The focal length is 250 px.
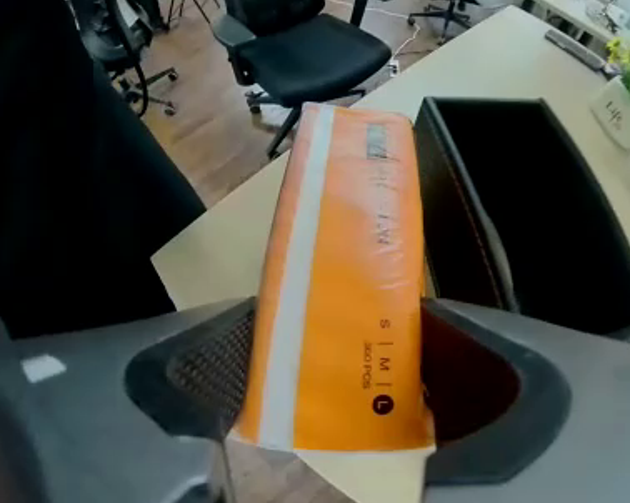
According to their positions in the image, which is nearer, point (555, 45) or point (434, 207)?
point (434, 207)

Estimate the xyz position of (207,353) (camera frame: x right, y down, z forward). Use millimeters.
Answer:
(-36, 36, 85)

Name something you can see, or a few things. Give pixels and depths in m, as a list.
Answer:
- pack [339, 258]: 0.110 m
- box [530, 205]: 0.180 m

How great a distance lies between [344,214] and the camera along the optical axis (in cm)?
11.2

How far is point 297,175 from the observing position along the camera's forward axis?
117 mm

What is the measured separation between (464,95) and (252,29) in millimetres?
943

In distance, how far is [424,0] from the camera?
62.52 inches

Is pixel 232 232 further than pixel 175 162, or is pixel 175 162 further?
pixel 175 162

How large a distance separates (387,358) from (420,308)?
25 millimetres

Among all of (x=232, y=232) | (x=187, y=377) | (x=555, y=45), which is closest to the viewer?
(x=187, y=377)

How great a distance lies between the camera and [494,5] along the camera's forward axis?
2.881 feet

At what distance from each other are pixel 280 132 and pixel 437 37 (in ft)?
5.488

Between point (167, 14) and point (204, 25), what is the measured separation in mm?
634

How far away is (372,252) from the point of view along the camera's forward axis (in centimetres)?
10.9

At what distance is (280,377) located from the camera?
0.101m

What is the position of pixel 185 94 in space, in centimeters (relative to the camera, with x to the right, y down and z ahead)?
(-90.6, -98.8, 137.1)

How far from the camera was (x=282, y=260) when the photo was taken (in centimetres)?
11.1

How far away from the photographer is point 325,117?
0.402 feet
